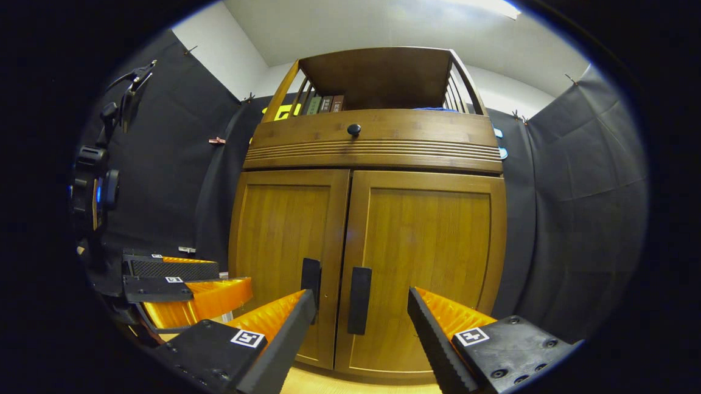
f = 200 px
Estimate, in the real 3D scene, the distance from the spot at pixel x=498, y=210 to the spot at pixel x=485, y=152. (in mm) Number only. 123
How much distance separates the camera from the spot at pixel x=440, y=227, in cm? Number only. 28.1
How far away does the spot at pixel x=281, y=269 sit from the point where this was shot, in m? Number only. 0.334
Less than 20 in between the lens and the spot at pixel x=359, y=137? yes
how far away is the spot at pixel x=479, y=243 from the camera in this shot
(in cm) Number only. 25.5
